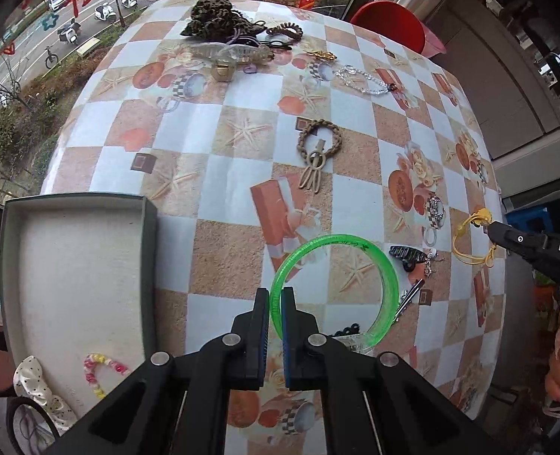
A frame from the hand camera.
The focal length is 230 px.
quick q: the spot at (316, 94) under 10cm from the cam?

Nope

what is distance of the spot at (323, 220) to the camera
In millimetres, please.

228mm

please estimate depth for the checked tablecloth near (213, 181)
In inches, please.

8.4in

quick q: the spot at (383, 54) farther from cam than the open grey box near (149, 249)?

Yep

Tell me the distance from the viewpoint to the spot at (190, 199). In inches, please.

8.0in

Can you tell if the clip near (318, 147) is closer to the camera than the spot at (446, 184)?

Yep

